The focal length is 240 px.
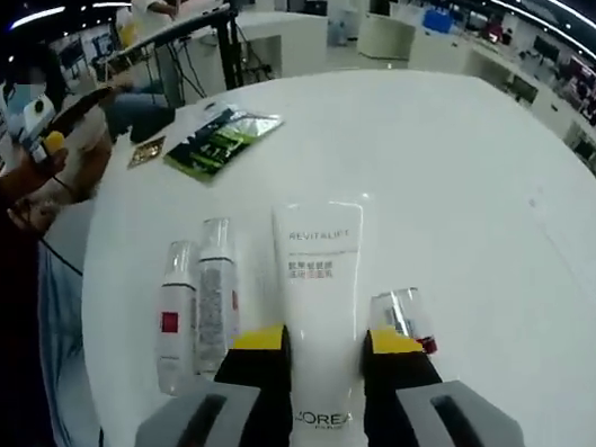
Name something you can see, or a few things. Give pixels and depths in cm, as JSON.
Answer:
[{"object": "white table", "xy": [504, 187], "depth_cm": 24.2}, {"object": "white tube", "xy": [323, 332], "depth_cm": 10.4}, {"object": "red-capped jar", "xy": [406, 318], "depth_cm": 13.3}]

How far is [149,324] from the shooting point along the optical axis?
17.0cm

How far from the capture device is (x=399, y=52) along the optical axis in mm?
2591

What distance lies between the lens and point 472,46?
53.44 inches

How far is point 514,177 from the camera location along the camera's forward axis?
0.837ft

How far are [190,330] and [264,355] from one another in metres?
0.088

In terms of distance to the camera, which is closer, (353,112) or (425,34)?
(353,112)

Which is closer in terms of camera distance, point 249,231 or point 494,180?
point 249,231

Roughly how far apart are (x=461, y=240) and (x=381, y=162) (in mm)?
132

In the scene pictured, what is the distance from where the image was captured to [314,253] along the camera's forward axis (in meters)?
0.120

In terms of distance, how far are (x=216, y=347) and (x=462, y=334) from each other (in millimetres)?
190

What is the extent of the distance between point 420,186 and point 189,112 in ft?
1.361

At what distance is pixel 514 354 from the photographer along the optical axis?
0.124m

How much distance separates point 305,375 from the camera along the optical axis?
9.8 cm

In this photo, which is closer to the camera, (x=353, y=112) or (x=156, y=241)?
(x=156, y=241)

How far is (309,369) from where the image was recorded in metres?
0.098

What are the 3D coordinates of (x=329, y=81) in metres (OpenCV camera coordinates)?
(0.057, -0.296, 0.432)

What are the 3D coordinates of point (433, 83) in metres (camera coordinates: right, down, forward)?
(0.331, -0.362, 0.459)
